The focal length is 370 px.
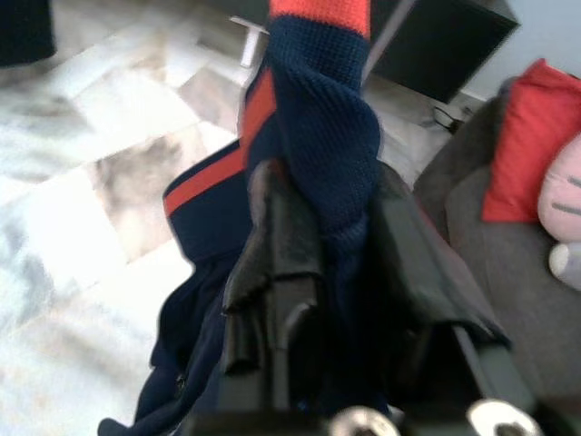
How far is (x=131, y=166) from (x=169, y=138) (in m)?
0.158

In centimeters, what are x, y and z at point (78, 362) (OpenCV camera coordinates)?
(-43.1, 30.5, 74.2)

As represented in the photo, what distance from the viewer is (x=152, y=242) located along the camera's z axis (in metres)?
0.933

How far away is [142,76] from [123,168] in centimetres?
39.3

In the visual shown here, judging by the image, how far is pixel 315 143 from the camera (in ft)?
0.208

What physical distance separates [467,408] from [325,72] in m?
0.063

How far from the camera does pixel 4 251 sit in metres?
0.806

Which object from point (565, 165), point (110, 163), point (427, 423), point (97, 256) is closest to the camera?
point (427, 423)

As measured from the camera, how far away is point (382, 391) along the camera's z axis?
0.069 metres

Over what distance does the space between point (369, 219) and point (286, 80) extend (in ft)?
0.093

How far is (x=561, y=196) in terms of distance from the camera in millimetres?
724

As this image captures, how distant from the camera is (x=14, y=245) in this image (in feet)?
2.686

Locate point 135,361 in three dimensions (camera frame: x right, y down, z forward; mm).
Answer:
(-331, 318, 780)

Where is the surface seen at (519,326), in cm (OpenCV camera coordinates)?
(46.1, 23.1, 74.0)

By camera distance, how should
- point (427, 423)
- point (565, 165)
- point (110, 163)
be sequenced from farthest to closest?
point (110, 163) → point (565, 165) → point (427, 423)

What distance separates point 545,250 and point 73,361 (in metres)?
1.011

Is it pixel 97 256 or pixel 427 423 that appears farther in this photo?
pixel 97 256

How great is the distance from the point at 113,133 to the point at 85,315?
0.533 metres

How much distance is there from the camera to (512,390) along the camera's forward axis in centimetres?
6.6

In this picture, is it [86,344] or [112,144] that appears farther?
[112,144]

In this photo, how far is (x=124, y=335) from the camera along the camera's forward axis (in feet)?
2.623

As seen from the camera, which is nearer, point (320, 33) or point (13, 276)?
point (320, 33)

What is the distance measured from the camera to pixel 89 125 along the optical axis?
1.050m
